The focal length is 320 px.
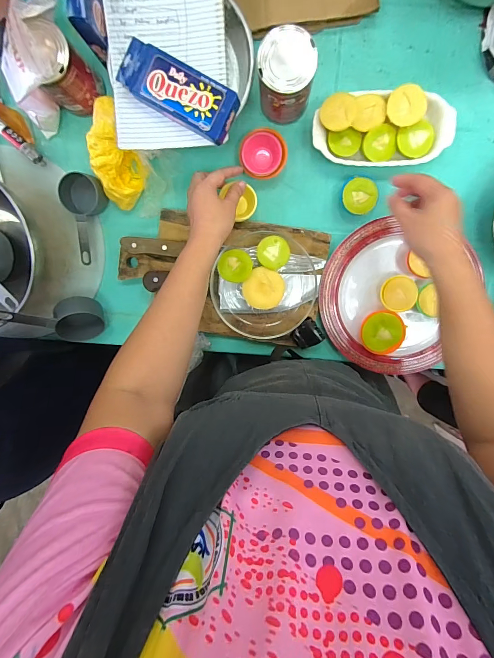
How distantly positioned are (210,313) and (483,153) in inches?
19.45

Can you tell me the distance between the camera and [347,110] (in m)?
0.436

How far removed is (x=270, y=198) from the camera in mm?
516

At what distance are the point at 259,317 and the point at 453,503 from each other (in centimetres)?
36.6

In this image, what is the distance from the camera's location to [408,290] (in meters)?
0.494

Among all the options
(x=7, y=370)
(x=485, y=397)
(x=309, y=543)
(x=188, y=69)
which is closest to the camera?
(x=309, y=543)

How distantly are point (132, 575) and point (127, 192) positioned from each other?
1.534ft

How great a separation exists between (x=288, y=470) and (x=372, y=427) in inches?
3.08

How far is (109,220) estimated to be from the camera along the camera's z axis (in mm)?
531

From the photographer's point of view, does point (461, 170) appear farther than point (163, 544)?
Yes

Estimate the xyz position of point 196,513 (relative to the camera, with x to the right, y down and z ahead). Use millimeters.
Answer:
(-30, 112, 204)

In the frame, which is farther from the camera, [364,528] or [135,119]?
[135,119]

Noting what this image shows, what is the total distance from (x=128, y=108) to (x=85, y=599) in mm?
501

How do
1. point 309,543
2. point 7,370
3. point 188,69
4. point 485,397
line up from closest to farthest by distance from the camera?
point 309,543 < point 485,397 < point 188,69 < point 7,370

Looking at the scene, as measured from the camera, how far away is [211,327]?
1.769 feet

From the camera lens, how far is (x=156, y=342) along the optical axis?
37.4cm

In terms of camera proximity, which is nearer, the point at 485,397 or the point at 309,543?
the point at 309,543

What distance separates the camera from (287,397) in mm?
306

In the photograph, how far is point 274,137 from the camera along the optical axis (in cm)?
46.5

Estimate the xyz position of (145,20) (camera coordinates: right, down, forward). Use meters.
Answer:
(-0.128, -0.393, 0.398)

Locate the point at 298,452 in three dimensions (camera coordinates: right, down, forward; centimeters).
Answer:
(3.9, 9.1, 24.4)

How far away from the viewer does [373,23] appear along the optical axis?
45.1 cm

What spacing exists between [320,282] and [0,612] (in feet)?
1.564
